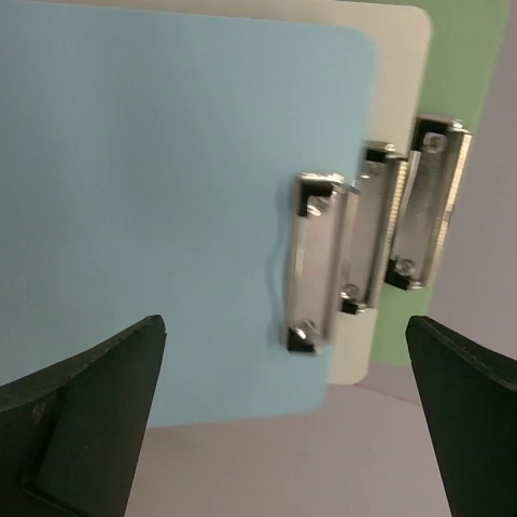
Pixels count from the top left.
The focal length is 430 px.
Fingertip proximity: the metal clip @ [442, 140] or the green clipboard @ [469, 26]? The metal clip, it's closer.
